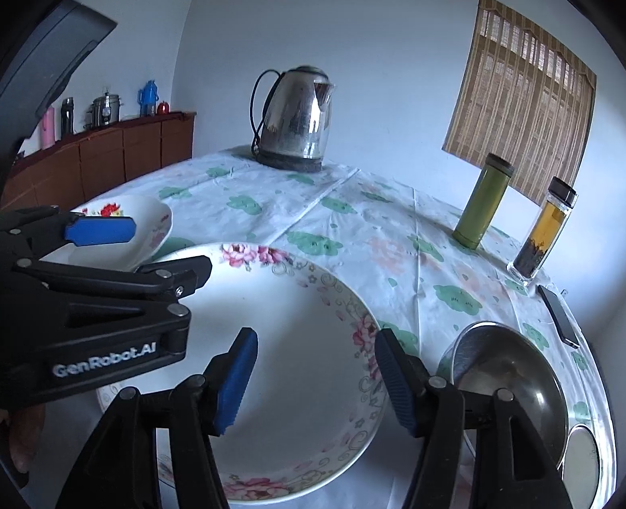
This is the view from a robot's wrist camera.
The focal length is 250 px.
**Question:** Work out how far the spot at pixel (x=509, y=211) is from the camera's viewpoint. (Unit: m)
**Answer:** 1.384 metres

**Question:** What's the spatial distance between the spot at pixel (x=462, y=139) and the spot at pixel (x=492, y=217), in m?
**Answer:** 1.404 metres

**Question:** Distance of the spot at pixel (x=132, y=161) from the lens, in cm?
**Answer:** 145.5 centimetres

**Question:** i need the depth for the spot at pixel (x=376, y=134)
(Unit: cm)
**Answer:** 150.8 centimetres

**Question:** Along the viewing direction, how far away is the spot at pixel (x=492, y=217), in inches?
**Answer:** 14.4 inches

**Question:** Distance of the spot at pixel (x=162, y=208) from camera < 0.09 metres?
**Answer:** No

